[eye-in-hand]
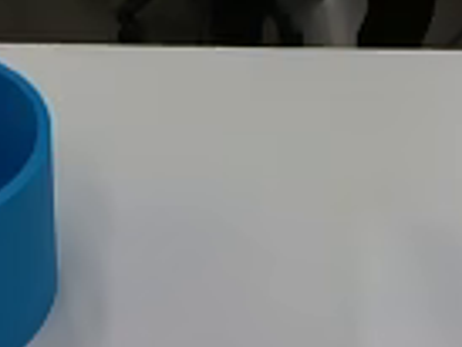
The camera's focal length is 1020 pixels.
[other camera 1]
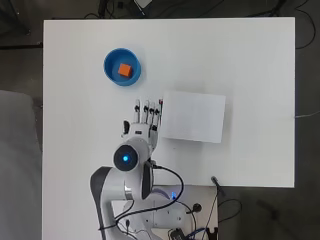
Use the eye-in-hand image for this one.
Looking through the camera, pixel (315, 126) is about 0.70 m away.
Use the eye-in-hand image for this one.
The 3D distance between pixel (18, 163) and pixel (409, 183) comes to 0.25 m.
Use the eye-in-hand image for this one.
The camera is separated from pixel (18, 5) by 2.52 m.
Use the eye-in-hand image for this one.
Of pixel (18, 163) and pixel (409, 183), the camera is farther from pixel (409, 183).
